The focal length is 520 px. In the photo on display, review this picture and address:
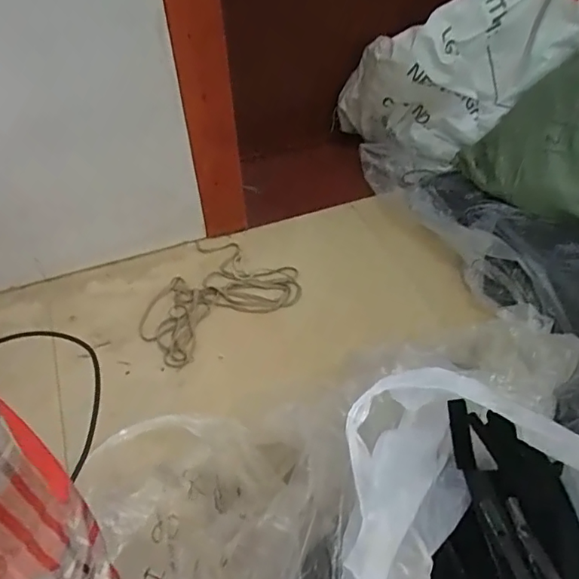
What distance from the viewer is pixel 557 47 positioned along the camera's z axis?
962 mm

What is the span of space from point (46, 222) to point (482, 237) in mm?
747

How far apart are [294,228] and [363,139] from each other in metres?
0.249

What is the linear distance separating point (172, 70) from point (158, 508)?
24.49 inches

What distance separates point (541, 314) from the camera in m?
0.756

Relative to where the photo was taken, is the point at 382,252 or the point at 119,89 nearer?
the point at 119,89

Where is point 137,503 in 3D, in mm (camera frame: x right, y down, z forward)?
(-162, 228, 555)

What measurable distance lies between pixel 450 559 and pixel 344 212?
0.762 m

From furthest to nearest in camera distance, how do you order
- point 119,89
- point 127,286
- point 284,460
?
point 127,286 → point 119,89 → point 284,460

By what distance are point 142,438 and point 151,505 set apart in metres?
0.146

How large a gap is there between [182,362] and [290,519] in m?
0.373

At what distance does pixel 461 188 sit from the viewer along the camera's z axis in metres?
0.986

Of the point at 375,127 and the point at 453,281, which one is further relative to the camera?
the point at 375,127

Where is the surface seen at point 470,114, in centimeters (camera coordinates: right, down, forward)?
(36.1, -35.0, 105.0)

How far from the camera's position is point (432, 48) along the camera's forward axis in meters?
0.905

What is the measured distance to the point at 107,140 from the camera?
88.8cm

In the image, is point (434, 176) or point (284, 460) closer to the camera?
point (284, 460)

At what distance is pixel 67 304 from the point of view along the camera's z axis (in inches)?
35.61

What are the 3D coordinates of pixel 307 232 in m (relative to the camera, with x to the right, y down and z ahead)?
(0.039, -0.121, 1.120)

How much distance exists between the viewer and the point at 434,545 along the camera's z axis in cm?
37.2

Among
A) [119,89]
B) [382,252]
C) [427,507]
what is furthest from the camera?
[382,252]

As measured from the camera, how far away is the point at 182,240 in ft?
3.225

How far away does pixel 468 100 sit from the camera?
102.8 centimetres
